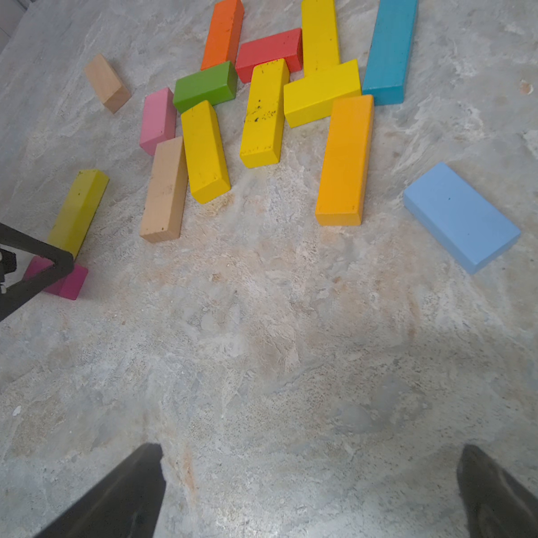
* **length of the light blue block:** 6.2 centimeters
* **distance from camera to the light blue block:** 17.0 centimeters
